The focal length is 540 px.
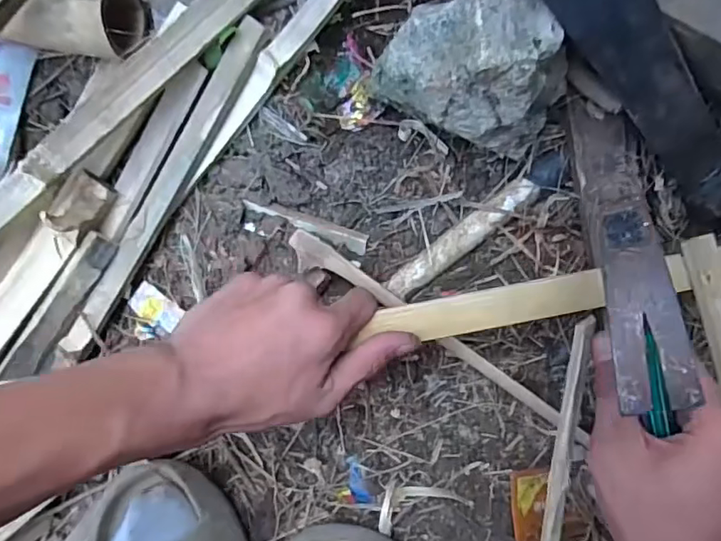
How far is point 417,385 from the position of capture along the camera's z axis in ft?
1.289

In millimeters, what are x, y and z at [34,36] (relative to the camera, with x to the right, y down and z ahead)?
(-191, -136, 344)

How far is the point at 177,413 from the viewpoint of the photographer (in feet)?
0.855

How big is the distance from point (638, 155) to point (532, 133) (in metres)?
0.080

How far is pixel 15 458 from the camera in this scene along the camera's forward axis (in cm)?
20.7

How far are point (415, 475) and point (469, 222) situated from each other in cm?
19.1

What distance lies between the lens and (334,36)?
0.376 meters

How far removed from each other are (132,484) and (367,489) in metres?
0.168

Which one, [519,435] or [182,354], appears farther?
[519,435]

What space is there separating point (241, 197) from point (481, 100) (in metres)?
0.175

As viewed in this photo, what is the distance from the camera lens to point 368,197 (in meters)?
0.378

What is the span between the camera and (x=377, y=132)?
1.225 ft

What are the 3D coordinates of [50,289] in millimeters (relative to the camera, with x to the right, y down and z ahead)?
(-209, 15, 384)

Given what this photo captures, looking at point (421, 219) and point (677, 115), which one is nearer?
point (677, 115)

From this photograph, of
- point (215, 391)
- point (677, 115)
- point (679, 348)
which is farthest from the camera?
point (677, 115)

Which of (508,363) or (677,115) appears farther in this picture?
(508,363)

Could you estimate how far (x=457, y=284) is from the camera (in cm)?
38.6

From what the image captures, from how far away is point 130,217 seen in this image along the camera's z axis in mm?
384

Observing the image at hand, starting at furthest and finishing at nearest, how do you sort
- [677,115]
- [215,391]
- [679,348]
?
1. [677,115]
2. [215,391]
3. [679,348]

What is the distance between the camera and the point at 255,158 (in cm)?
37.6

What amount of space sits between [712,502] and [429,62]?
0.258 metres

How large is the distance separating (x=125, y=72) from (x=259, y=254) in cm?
13.4

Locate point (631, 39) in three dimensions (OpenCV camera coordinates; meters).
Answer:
(0.141, -0.119, 0.279)
